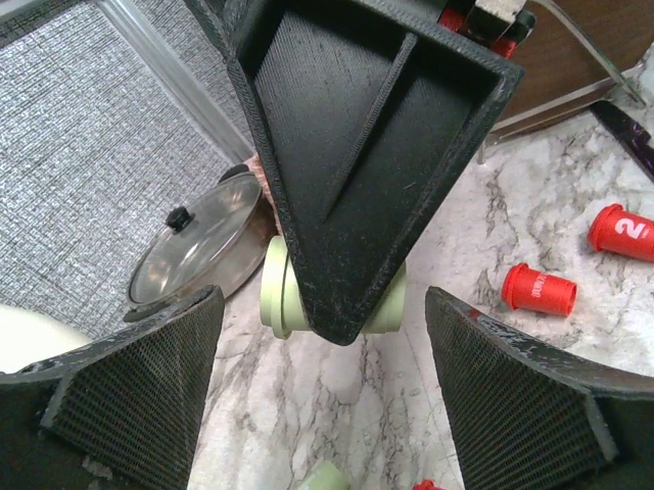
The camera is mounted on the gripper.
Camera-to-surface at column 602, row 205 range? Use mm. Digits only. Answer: 331
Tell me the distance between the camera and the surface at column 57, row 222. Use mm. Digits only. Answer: 604
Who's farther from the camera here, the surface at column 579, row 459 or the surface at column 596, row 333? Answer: surface at column 596, row 333
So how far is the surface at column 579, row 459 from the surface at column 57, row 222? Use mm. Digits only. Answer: 709
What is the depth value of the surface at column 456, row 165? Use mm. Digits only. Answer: 93
